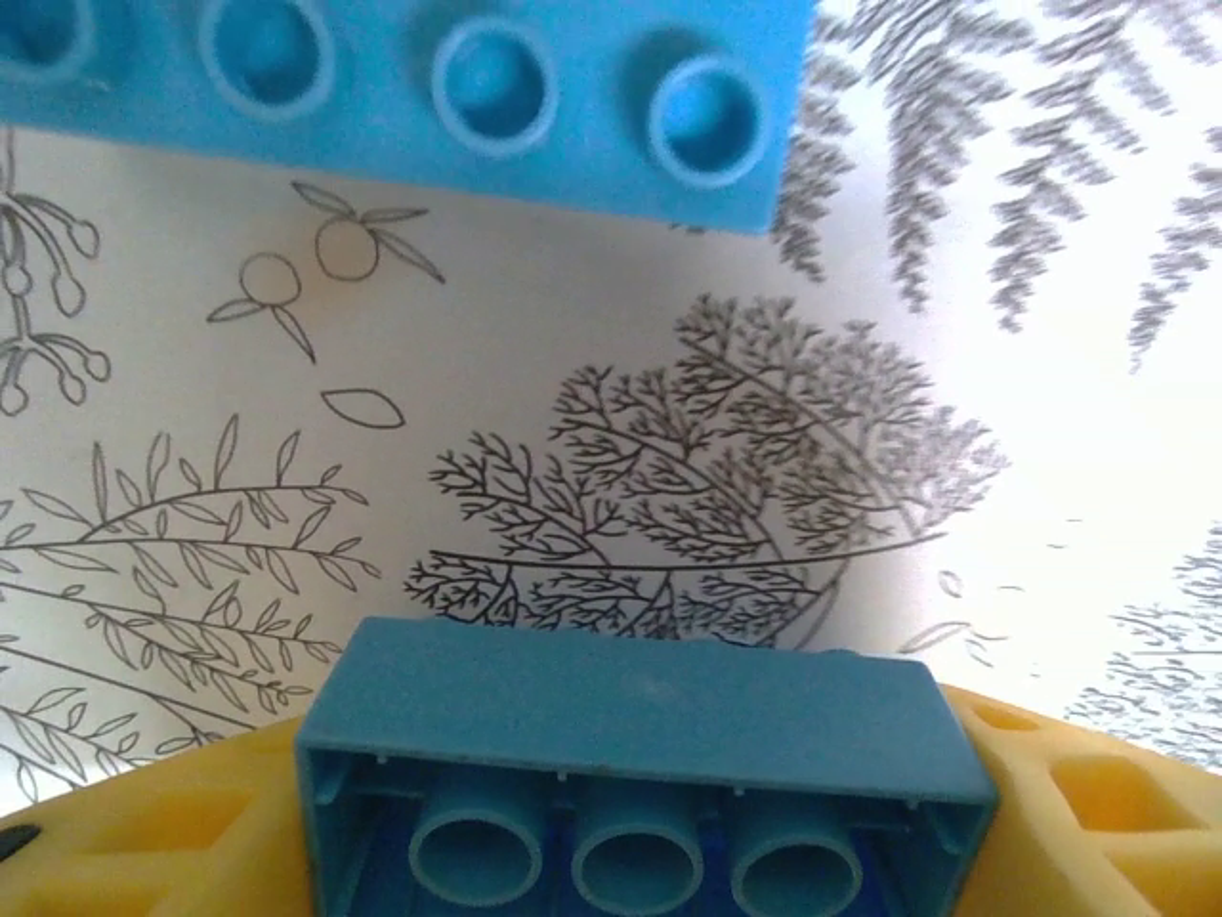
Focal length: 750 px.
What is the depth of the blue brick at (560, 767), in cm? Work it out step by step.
Real size ≈ 6.5 cm
Edges: (298, 767), (984, 767)
Size in pixels = 984 - 298 = 686 px
Distance from the camera = focal length · real size / size in pixels = 750 · 6.5 / 686 = 7.1 cm
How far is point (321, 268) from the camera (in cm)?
8.0
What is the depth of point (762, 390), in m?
0.09
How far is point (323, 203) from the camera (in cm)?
7.8
